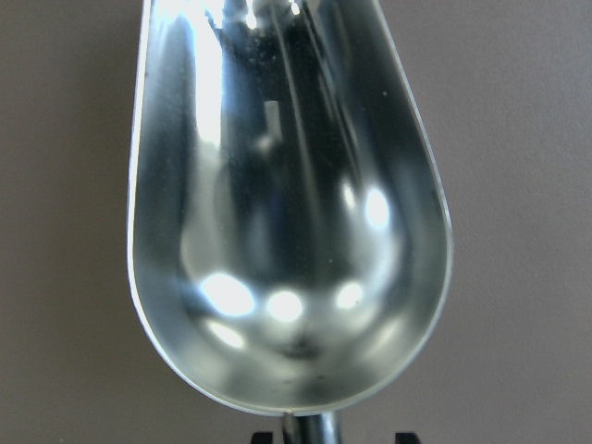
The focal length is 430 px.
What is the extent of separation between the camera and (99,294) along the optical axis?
0.586ft

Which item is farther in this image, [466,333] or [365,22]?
[466,333]

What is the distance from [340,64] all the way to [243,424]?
15.1 centimetres

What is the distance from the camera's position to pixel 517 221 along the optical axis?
6.57 inches

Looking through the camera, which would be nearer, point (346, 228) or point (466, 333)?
point (346, 228)

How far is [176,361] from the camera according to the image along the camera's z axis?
0.142 m

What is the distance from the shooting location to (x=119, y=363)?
183mm

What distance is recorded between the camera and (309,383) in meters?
0.140

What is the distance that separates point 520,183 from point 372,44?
0.255 ft

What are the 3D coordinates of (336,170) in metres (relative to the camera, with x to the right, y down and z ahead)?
(0.014, -0.018, 0.152)

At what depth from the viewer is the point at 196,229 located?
0.495ft

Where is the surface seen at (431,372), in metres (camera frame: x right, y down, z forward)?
(0.056, 0.063, 0.177)

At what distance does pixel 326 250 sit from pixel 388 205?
27 mm

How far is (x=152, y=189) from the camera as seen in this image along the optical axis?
0.152 meters

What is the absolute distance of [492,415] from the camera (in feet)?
0.586

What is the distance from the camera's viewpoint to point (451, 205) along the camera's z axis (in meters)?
0.167

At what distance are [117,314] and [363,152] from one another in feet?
0.396

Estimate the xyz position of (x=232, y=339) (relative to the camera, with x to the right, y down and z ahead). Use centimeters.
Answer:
(-2.2, 4.1, 14.6)

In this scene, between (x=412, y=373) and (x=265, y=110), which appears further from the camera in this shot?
(x=412, y=373)

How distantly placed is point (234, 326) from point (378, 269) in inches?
2.12

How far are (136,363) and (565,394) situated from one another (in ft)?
0.590
